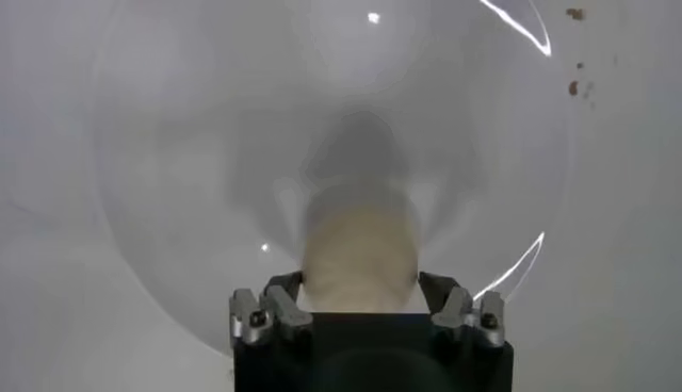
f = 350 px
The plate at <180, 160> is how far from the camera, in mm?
Looks like 235 millimetres.
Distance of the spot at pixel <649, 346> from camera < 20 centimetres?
no
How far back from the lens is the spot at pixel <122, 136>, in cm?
I'd estimate 22.2 centimetres.
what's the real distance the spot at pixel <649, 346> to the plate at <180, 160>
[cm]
~41.2 centimetres
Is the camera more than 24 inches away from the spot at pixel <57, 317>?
no
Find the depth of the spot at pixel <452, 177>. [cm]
The depth is 26.1 centimetres.
